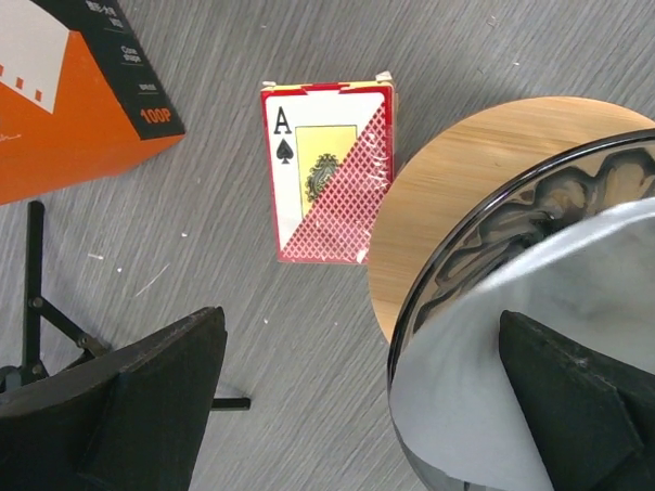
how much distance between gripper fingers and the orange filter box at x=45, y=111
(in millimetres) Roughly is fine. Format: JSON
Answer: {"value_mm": 143}
